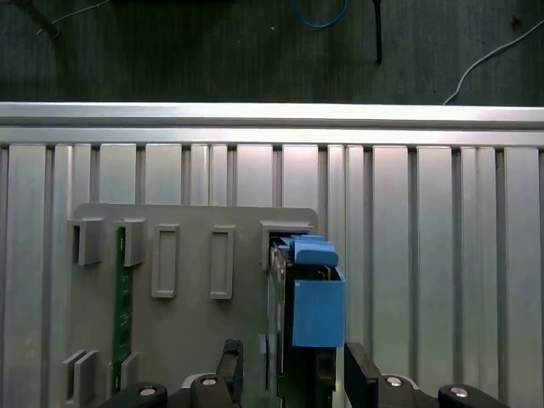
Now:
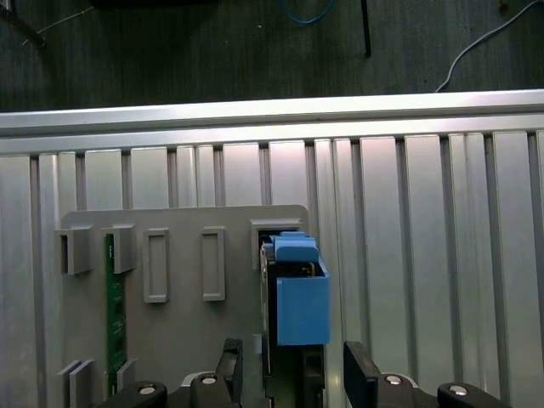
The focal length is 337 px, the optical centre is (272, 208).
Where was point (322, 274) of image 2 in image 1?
[338, 279]
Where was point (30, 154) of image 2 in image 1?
[46, 144]
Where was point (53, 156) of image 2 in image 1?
[69, 147]
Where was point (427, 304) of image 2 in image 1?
[431, 314]
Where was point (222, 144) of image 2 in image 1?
[236, 144]
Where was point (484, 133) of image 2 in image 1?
[495, 147]
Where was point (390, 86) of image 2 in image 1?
[399, 94]
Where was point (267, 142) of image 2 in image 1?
[281, 145]
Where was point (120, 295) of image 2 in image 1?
[128, 288]
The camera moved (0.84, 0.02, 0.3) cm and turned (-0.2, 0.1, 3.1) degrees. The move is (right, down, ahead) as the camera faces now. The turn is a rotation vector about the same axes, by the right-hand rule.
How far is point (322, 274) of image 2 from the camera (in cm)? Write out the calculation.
Match in image 1: (338, 279)
Lens distortion: small
Without the rotation = (338, 279) rotated by (0.2, -0.1, -3.1) degrees = (341, 274)
Parallax in x = 341 - 322 = 19 px
Pixels from centre = 341 - 272 = 69 px
Depth = (focal length * move right - pixels from centre * move ahead) / parallax = (337 * 0.84 - 69 * 0.3) / 19 = (283.08 - 20.7) / 19 = 262.38 / 19 = 13.8 cm
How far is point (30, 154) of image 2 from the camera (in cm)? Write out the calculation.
Match in image 1: (46, 144)
Lens distortion: small
Without the rotation = (46, 144) rotated by (0.2, -0.1, -3.1) degrees = (42, 155)
Parallax in x = 42 - 30 = 12 px
Pixels from centre = 42 - 272 = -230 px
Depth = (focal length * move right - pixels from centre * move ahead) / parallax = (337 * 0.84 - (-230) * 0.3) / 12 = (283.08 - (-69)) / 12 = 352.08 / 12 = 29.3 cm
